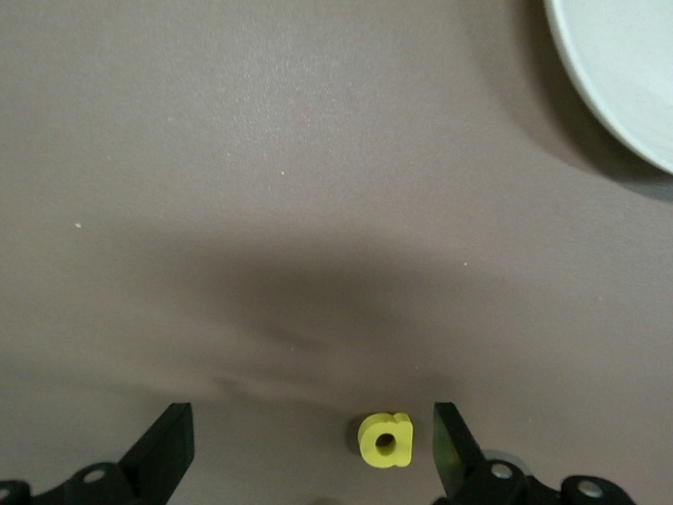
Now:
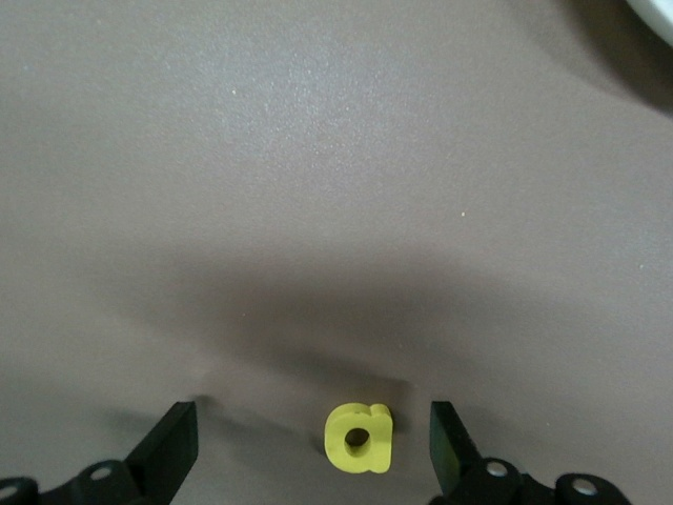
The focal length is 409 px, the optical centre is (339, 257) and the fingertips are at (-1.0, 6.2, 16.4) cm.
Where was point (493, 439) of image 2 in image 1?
[498, 440]
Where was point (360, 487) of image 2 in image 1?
[388, 478]
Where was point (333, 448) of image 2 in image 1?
[367, 450]
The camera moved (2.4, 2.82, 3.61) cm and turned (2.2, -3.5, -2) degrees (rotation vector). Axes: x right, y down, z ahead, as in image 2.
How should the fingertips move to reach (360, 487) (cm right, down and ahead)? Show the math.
In image 1: (388, 478)
Lens distortion: small
Without the rotation = (388, 478) rotated by (-2.2, 3.5, 2) degrees = (407, 503)
Parallax in x = 407 - 360 = 47 px
Pixels from centre = 407 - 339 = 68 px
Depth = (focal length · move right - pixels from centre · move ahead) / parallax = (409 · 2.4 - 68 · 3.61) / 47 = (981.6 - 245.48) / 47 = 736.12 / 47 = 15.7 cm
Right of the camera = (x - centre x) · depth / focal length = (360 - 339) · 15.7 / 409 = 0.8 cm
Down from the camera = (y - centre y) · depth / focal length = (487 - 257) · 15.7 / 409 = 8.8 cm
Offset = (right, down, depth) - fingertips = (0.8, 8.8, 15.7) - (-1.0, 6.2, 16.4) = (1.8, 2.6, -0.7) cm
Between the fingers? no
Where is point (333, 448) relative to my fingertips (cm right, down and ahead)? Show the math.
In image 1: (367, 450)
Lens distortion: small
Without the rotation = (367, 450) rotated by (-2.2, 3.5, 2) degrees = (386, 472)
Parallax in x = 386 - 333 = 53 px
Pixels from centre = 386 - 339 = 47 px
Depth = (focal length · move right - pixels from centre · move ahead) / parallax = (409 · 2.4 - 47 · 3.61) / 53 = (981.6 - 169.67) / 53 = 811.93 / 53 = 15.3 cm
Right of the camera = (x - centre x) · depth / focal length = (333 - 339) · 15.3 / 409 = -0.2 cm
Down from the camera = (y - centre y) · depth / focal length = (448 - 257) · 15.3 / 409 = 7.1 cm
Offset = (right, down, depth) - fingertips = (-0.2, 7.1, 15.3) - (-1.0, 6.2, 16.4) = (0.8, 0.9, -1.1) cm
Between the fingers? yes
